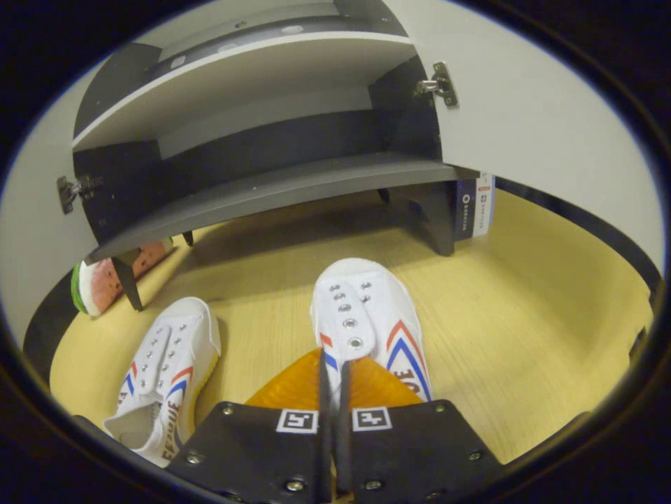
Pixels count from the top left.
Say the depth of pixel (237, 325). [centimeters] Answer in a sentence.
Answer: Pixel (237, 325) has a depth from the camera of 21.5 centimeters.
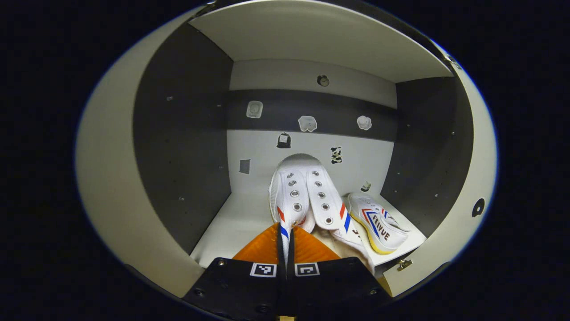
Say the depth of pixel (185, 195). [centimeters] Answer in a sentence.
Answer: Pixel (185, 195) has a depth from the camera of 17.8 centimeters.
